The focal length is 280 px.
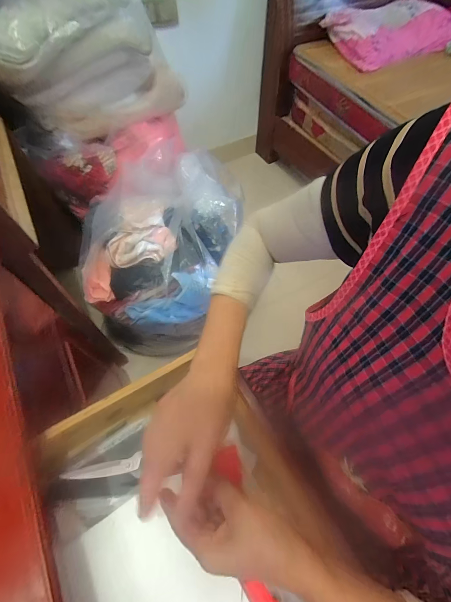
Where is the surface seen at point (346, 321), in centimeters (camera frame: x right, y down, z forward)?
(11.0, 1.9, 25.3)

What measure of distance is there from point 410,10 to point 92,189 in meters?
1.41

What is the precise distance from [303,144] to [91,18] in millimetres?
1205

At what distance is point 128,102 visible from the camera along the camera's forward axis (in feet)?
2.98

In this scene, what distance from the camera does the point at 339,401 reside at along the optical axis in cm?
25.9

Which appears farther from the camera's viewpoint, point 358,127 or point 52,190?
point 358,127

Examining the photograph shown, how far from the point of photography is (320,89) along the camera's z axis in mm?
1075

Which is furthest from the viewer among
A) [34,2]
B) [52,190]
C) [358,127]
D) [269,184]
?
[269,184]

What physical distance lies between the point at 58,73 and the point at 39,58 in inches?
2.07

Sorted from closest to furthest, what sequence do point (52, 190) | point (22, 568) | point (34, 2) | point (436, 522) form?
point (436, 522) → point (22, 568) → point (34, 2) → point (52, 190)

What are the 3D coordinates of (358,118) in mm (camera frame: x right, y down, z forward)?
(552, -754, 1150)

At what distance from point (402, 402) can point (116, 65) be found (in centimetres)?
102.1

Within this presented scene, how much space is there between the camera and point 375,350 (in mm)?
225

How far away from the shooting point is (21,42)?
677 millimetres

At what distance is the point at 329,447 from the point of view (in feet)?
0.95

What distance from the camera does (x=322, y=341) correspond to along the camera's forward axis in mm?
287

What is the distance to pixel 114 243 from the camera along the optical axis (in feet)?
2.70

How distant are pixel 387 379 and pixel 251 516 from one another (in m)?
0.16

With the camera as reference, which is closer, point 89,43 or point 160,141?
point 89,43

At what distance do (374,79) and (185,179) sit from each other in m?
0.83

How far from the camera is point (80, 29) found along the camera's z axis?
0.66m

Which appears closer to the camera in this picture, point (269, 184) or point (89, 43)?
point (89, 43)

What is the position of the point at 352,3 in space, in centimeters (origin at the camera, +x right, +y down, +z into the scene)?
(50.1, -116.7, 108.9)
